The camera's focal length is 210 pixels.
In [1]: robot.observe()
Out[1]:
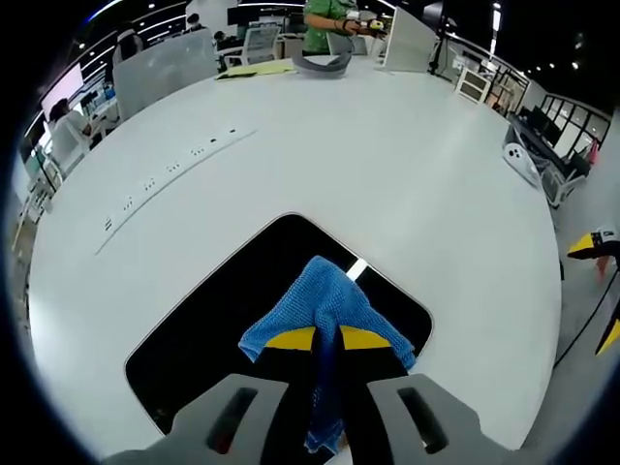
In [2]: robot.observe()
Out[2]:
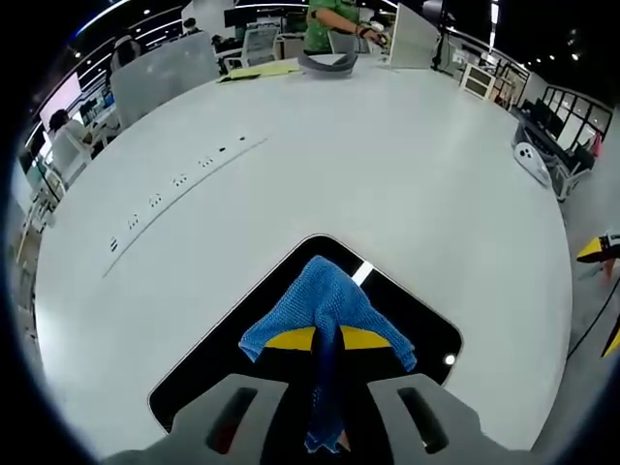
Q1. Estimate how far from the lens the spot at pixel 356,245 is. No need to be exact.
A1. I'd say 7 in.

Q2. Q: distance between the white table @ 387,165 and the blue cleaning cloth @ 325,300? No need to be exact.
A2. That's roughly 7 in.

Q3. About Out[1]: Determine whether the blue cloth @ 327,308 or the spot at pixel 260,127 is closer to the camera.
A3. It looks like the blue cloth @ 327,308 is nearer.

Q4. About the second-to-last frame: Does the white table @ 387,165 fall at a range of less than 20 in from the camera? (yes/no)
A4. Yes

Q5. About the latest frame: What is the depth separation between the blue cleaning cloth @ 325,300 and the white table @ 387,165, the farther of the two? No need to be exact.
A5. 4 in more distance.

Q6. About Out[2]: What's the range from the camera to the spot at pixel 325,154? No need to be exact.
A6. About 9 in from the camera.

